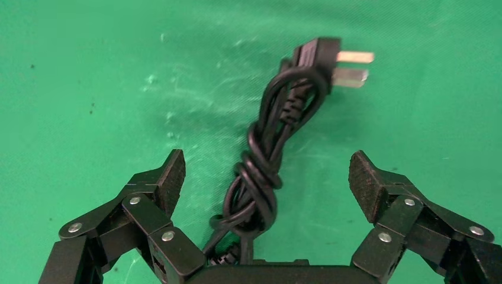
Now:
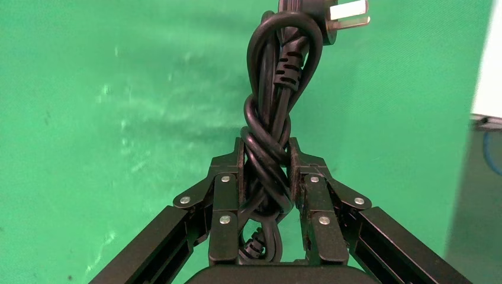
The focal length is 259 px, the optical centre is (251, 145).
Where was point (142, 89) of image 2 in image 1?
[189, 77]
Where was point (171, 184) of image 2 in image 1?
[218, 179]
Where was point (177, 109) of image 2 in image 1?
[226, 100]
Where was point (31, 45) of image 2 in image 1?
[76, 31]
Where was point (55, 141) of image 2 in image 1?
[100, 132]
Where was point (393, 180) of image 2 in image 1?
[462, 182]
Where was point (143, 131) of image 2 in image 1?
[189, 123]
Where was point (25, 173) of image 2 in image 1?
[71, 164]
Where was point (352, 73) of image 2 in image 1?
[424, 60]
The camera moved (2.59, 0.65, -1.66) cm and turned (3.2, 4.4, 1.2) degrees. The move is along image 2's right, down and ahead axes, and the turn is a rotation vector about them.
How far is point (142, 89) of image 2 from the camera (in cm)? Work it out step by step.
In image 1: (189, 77)
Lens distortion: small
Without the rotation = (189, 77) rotated by (-3.2, -4.4, -1.2) degrees = (167, 92)
Shift in x = 167 - 142 = 25 px
Pixels from centre = 167 - 251 = -84 px
Depth = (focal length * move right - pixels from centre * move ahead) / shift = (259 * 2.59 - (-84) * (-1.66)) / 25 = (670.81 - 139.44) / 25 = 531.37 / 25 = 21.3 cm
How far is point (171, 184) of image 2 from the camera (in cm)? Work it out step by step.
In image 1: (218, 179)
Lens distortion: small
Without the rotation = (218, 179) rotated by (-3.2, -4.4, -1.2) degrees = (198, 195)
Shift in x = 198 - 171 = 27 px
Pixels from centre = 198 - 251 = -53 px
Depth = (focal length * move right - pixels from centre * move ahead) / shift = (259 * 2.59 - (-53) * (-1.66)) / 27 = (670.81 - 87.98) / 27 = 582.83 / 27 = 21.6 cm
